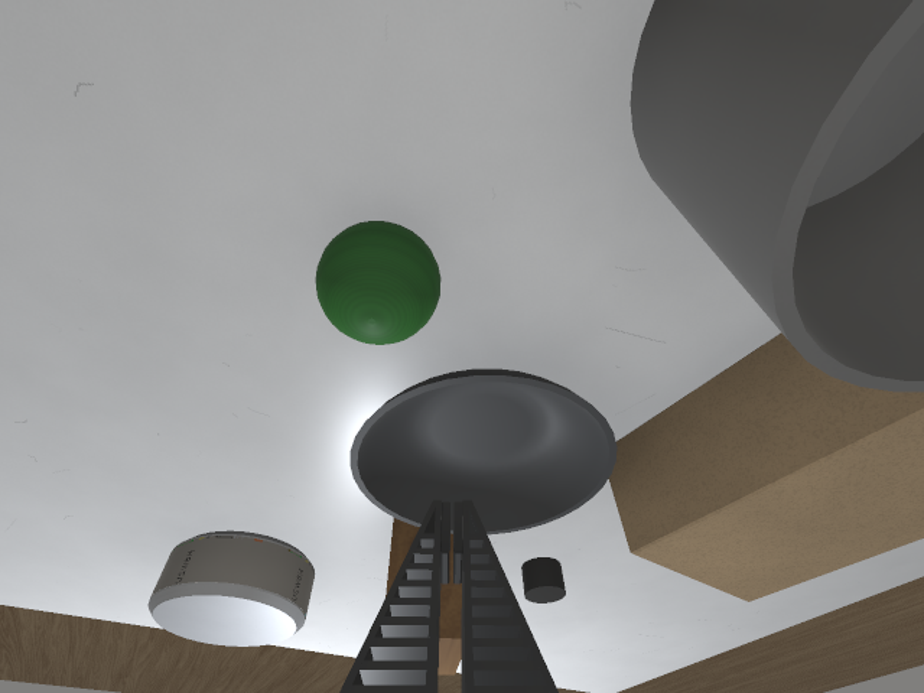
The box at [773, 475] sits 11.0 cm from the gripper's fingertips.
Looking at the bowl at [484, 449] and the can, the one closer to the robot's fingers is the bowl.
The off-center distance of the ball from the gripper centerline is 1.9 cm left.
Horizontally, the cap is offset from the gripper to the right.
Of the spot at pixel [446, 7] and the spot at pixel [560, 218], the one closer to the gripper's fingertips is the spot at pixel [560, 218].
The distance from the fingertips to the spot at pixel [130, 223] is 13.3 cm.
